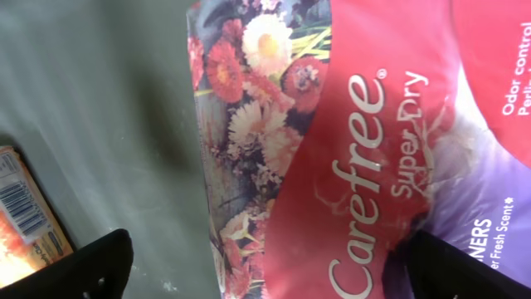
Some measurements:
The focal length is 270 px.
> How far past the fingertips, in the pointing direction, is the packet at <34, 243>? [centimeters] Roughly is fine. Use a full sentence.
In the gripper's forward direction, the gap from the tips to the packet at <34, 243> measures 3 centimetres.
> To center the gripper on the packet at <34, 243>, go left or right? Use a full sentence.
Relative to the end effector, the packet at <34, 243> falls on the left.
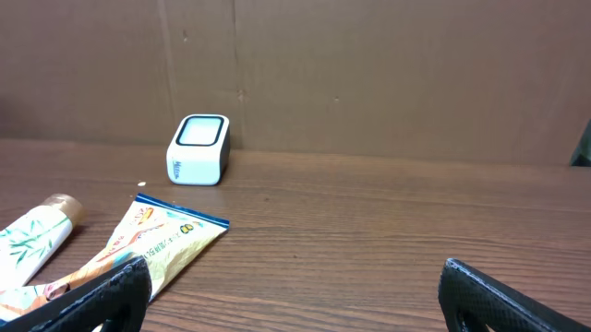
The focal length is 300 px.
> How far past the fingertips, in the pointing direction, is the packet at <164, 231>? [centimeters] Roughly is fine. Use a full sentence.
In the gripper's forward direction, the gap from the tips to the packet at <164, 231> measures 19 centimetres.
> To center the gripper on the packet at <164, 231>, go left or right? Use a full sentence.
Relative to the end effector, the packet at <164, 231> falls on the left.
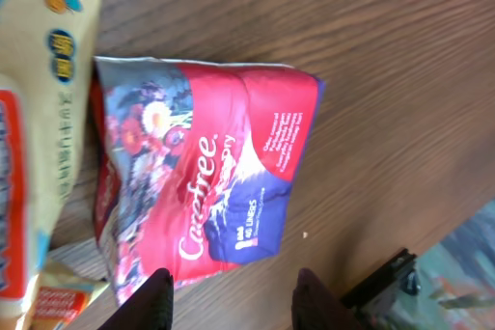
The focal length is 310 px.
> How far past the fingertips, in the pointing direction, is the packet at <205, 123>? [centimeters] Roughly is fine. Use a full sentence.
In the gripper's forward direction, the gap from the tips to the packet at <205, 123> measures 7 centimetres.
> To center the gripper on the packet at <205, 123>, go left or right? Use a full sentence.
Relative to the end effector, the packet at <205, 123> falls on the left.
